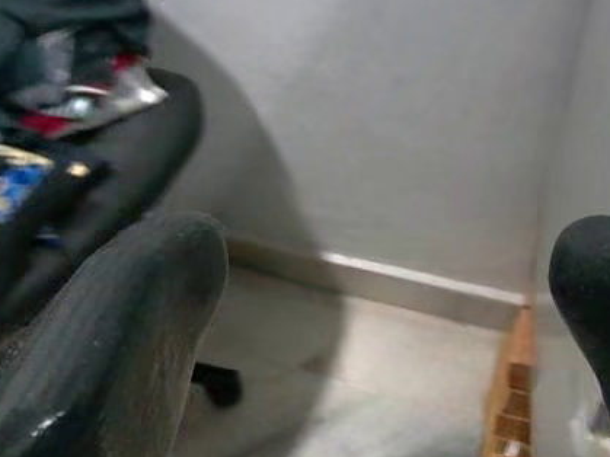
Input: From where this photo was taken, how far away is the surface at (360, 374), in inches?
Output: 37.0 inches.
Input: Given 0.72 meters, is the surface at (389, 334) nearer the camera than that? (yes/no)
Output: No.
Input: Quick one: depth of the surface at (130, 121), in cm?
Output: 68.6 centimeters.
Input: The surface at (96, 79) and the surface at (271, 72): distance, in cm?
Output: 24.4 centimeters.
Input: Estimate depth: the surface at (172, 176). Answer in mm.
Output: 700 millimeters.
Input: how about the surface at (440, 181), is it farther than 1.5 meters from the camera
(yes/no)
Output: No.
